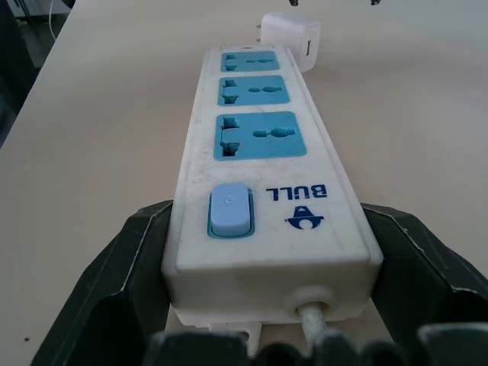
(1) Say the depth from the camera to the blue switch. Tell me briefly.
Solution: Around 78 millimeters.
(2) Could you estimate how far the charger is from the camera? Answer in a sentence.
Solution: The depth is 217 millimeters.
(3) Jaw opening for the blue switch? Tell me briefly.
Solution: roughly 11 millimeters
